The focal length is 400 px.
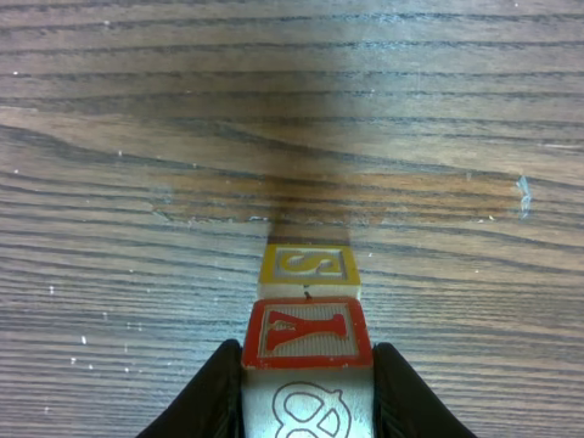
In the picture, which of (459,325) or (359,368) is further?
(459,325)

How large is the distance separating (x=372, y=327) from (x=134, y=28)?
0.131 meters

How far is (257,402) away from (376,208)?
7.8 cm

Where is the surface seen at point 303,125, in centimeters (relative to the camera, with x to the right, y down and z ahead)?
(0.4, -3.0, 12.9)

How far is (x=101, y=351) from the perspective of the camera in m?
0.158

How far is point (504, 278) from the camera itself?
14.4 centimetres

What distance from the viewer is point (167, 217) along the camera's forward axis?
0.140 m

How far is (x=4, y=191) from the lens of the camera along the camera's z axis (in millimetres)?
138

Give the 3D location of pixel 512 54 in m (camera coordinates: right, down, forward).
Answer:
(0.070, -0.052, 0.119)

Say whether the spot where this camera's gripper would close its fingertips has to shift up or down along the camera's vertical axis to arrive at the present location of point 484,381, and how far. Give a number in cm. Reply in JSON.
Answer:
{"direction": "down", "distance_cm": 3.4}

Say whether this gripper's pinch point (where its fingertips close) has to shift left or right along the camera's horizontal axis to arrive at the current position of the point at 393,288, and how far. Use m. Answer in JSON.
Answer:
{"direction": "right", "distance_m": 0.032}

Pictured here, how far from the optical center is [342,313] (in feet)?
0.321

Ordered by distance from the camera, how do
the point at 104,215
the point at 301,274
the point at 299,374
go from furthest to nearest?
the point at 104,215 > the point at 301,274 > the point at 299,374

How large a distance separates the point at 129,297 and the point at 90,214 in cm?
3.3

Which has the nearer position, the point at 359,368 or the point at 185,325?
the point at 359,368

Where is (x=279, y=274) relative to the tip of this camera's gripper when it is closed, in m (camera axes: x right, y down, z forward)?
(-0.010, -0.018, 0.024)

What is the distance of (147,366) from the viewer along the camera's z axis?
16.0 cm

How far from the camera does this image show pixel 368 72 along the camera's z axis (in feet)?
0.402

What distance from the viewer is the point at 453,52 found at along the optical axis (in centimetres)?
12.0

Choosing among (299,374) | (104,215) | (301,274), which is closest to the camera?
(299,374)

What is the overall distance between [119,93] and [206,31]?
3.4cm

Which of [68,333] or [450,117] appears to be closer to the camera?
[450,117]

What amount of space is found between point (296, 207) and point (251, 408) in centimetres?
7.1

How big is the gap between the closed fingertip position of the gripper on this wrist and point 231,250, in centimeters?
6.0

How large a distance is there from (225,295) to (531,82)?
0.128m

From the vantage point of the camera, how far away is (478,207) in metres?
0.136

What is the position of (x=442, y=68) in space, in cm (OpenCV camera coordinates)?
(4.8, -4.8, 12.2)
